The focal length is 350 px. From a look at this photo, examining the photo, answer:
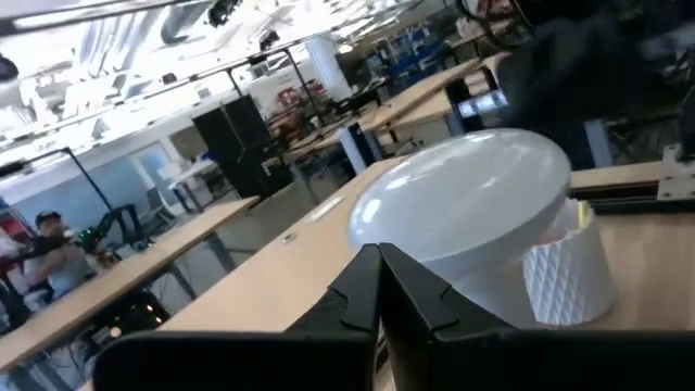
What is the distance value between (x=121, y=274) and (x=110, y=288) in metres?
0.27

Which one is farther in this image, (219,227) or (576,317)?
(219,227)

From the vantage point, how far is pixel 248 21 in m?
4.55

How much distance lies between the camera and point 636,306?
407 millimetres

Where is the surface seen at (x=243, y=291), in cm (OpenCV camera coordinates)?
(-30.6, 27.0, 101.5)

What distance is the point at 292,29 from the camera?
15.364 ft

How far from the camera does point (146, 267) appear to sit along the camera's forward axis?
202.0 centimetres

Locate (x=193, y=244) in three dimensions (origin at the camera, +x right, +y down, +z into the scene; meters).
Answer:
(-0.939, 0.281, 2.111)

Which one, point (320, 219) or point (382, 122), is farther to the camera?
point (382, 122)

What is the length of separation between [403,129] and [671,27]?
2279 millimetres

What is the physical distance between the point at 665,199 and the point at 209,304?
1.08 meters

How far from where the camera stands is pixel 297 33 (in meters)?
4.70

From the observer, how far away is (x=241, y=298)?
979 mm

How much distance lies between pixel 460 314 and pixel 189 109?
5017mm

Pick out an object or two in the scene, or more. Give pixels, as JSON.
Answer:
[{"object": "bulb", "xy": [467, 206]}]

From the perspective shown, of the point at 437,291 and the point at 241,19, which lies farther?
the point at 241,19

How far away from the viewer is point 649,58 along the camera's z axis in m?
0.18

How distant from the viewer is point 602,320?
0.41 meters
